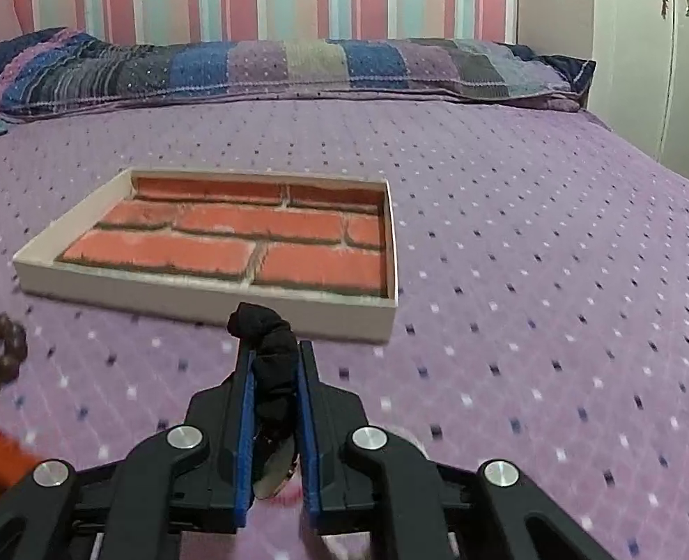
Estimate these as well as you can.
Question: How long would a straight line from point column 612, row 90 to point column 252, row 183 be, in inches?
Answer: 51.2 in.

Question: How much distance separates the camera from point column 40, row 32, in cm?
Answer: 121.8 cm.

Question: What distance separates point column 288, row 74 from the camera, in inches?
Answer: 41.0 in.

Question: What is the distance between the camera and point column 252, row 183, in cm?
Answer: 49.6 cm.

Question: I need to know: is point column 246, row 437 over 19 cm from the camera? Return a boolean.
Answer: False

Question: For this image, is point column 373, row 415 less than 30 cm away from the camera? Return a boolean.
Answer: True

